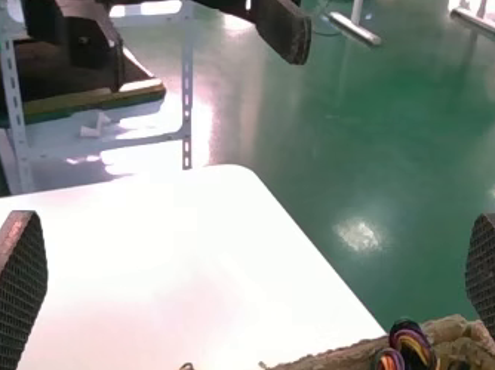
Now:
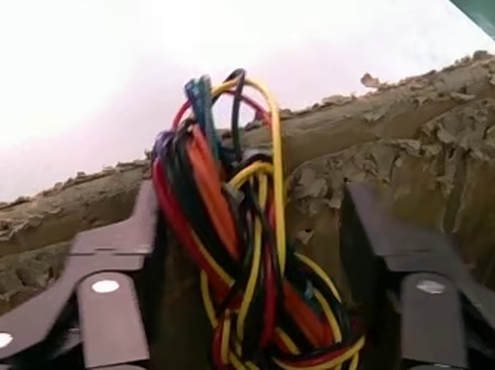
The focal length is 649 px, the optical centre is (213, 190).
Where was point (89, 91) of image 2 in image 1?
[58, 300]
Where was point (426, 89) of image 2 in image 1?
out of view
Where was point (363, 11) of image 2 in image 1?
[262, 256]
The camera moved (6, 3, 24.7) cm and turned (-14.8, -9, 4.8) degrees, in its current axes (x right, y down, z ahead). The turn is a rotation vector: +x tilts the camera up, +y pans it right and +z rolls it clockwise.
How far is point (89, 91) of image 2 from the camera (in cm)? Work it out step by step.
In image 1: (58, 300)
Lens distortion: small
With the camera's turn undone = (58, 300) rotated by (14.8, 9, -4.8) degrees = (167, 138)
Parallax in x = 167 - 89 = 78 px
Pixels from centre = 167 - 213 = -46 px
Depth = (focal length × move right - pixels from centre × move ahead) / parallax = (649 × 6 - (-46) × 24.7) / 78 = (3894 - (-1136.2)) / 78 = 5030.2 / 78 = 64.5 cm
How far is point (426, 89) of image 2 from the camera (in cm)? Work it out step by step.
In image 1: out of view, so can't triangulate
Depth ≈ 18.4 cm
